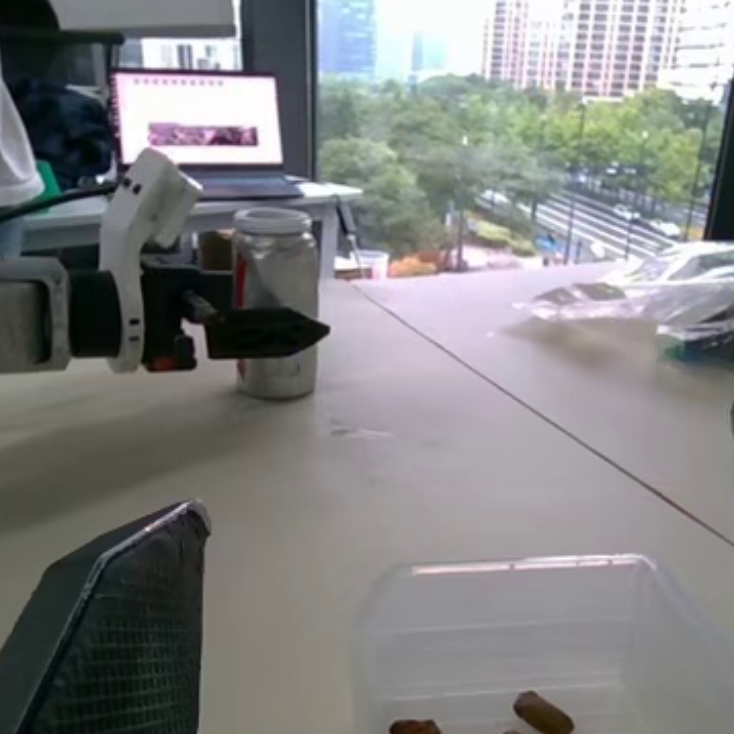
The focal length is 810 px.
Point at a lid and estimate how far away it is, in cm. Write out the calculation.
Location: (257, 220)
Opposite edges: (234, 221), (310, 221)
Span in pixels = 310 - 234 = 76 px
Actual span: about 4.5 cm
Distance from the camera = focal length * actual span / span in pixels = 810 * 4.5 / 76 = 48.0 cm
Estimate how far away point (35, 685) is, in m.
0.06
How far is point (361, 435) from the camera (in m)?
0.48
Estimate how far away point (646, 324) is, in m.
0.71
